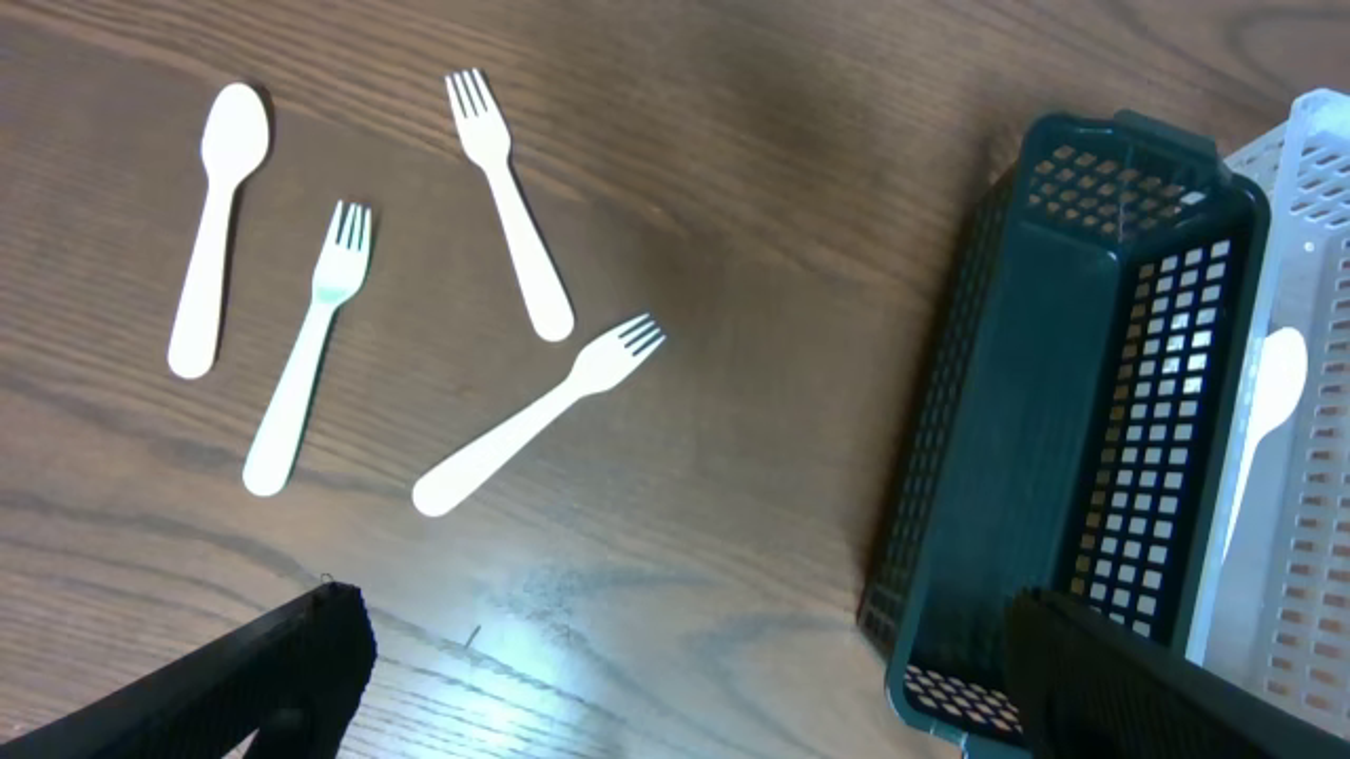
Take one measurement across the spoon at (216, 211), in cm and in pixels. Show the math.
True span ~ 16.5 cm
Endpoints: (175, 374), (250, 84)
Apparent span = sqrt((250 - 175)**2 + (374 - 84)**2) = 300 px
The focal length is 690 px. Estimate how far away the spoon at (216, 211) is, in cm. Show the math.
Distance from the camera = focal length * true span / apparent span = 690 * 16.5 / 300 = 38.0 cm
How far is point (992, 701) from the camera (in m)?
0.336
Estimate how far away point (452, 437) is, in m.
0.369
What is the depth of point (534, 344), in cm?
37.9
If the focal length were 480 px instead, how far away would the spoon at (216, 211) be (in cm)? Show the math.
Distance from the camera = focal length * true span / apparent span = 480 * 16.5 / 300 = 26.4 cm
